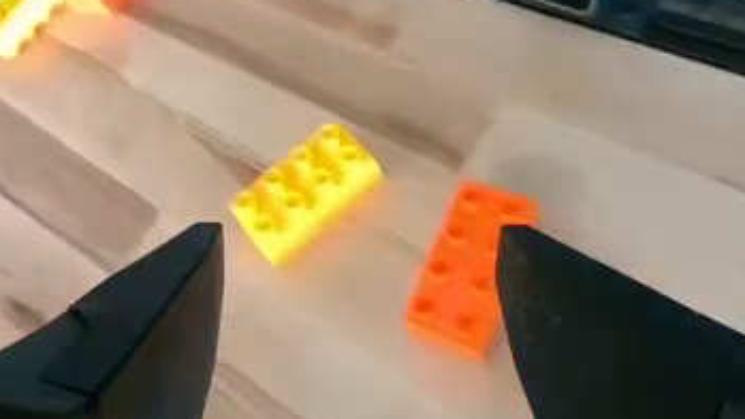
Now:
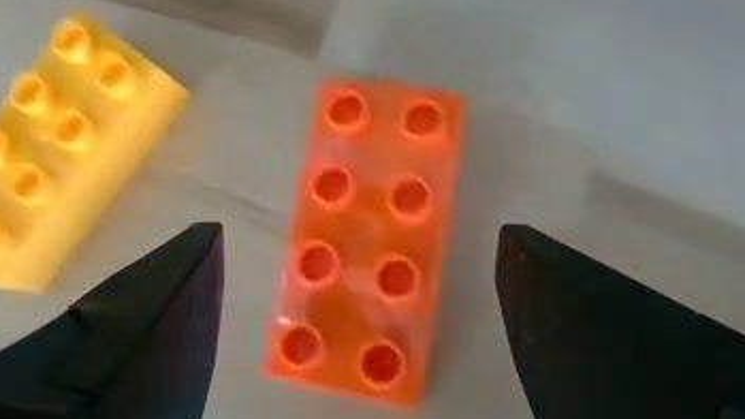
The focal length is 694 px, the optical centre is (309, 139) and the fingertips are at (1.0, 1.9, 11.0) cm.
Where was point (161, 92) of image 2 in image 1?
[371, 171]
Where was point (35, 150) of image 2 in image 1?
[299, 186]
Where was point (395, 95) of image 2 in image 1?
[500, 196]
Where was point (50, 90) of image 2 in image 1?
[312, 157]
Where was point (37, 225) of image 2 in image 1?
[293, 226]
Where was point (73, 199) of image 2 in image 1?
[313, 216]
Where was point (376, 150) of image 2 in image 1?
[484, 221]
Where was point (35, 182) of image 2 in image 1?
[296, 202]
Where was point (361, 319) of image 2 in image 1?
[460, 300]
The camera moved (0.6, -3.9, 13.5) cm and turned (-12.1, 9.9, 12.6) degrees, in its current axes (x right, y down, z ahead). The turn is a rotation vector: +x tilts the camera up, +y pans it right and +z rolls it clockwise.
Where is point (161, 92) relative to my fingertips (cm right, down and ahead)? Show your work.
Same point in image 1: (371, 171)
Lens distortion: small
Corrected for the turn = (371, 171) rotated by (12.1, -9.9, -12.6) degrees = (241, 23)
Disparity in x = 241 − 161 = 80 px
Pixels from centre = 241 − 309 = -68 px
Depth = (focal length × move right − pixels from centre × move ahead) ÷ disparity = (694 × 0.6 − (-68) × 13.5) ÷ 80 = (416.4 − (-918)) ÷ 80 = 1334.4 ÷ 80 = 16.7 cm
Right of the camera = (x − centre x) × depth ÷ focal length = (161 − 309) × 16.7 ÷ 694 = -3.6 cm
Down from the camera = (y − centre y) × depth ÷ focal length = (92 − 139) × 16.7 ÷ 694 = -1.1 cm
From the fingertips = (right, down, depth) − fingertips = (-3.6, -1.1, 16.7) − (1.0, 1.9, 11.0) = (-4.6, -3.0, 5.7) cm
Would closing now pinch that exact spot? no
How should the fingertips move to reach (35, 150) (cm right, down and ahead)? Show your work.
Same point in image 1: (299, 186)
Lens distortion: small
Corrected for the turn = (299, 186) rotated by (12.1, -9.9, -12.6) degrees = (172, 54)
Disparity in x = 172 − 35 = 137 px
Pixels from centre = 172 − 309 = -137 px
Depth = (focal length × move right − pixels from centre × move ahead) ÷ disparity = (694 × 0.6 − (-137) × 13.5) ÷ 137 = (416.4 − (-1849.5)) ÷ 137 = 2265.9 ÷ 137 = 16.5 cm
Right of the camera = (x − centre x) × depth ÷ focal length = (35 − 309) × 16.5 ÷ 694 = -6.5 cm
Down from the camera = (y − centre y) × depth ÷ focal length = (150 − 139) × 16.5 ÷ 694 = 0.3 cm
From the fingertips = (right, down, depth) − fingertips = (-6.5, 0.3, 16.5) − (1.0, 1.9, 11.0) = (-7.5, -1.6, 5.5) cm
Would closing now pinch that exact spot? no
